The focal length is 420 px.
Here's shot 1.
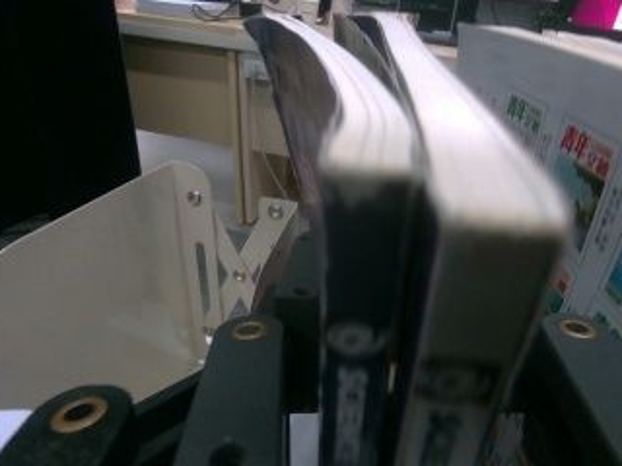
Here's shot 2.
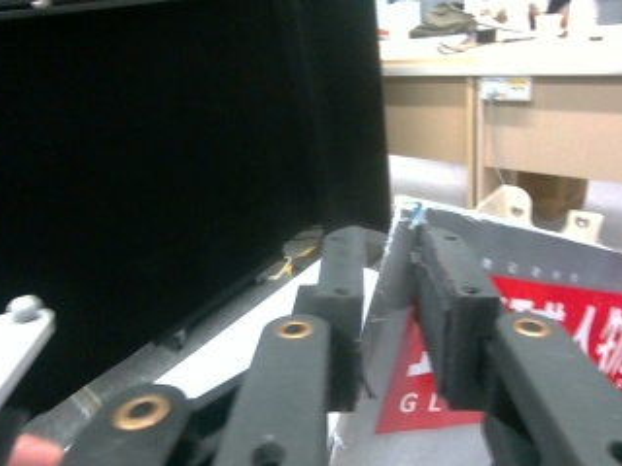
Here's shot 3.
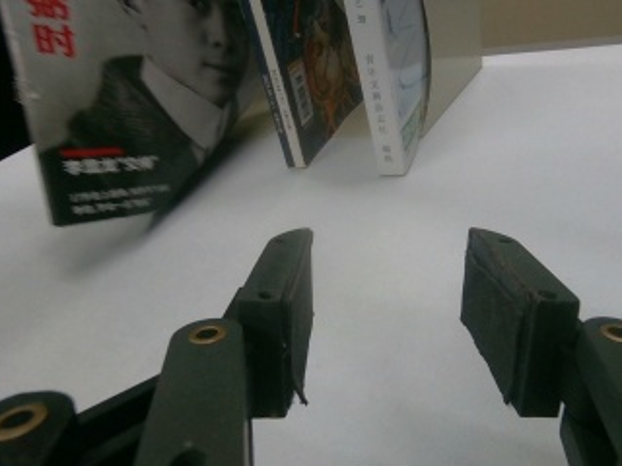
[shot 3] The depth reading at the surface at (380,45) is 8 inches.
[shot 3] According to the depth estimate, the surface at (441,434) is 5 inches from the camera.
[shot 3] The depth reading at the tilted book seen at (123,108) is 10 inches.
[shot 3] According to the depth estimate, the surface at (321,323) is 7 inches from the camera.
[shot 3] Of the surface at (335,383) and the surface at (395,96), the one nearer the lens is the surface at (335,383).
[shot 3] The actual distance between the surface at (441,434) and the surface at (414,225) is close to 4 inches.
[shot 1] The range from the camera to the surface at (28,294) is 7 inches.
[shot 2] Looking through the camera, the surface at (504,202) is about 14 inches away.
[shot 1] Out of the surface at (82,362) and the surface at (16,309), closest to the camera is the surface at (16,309).
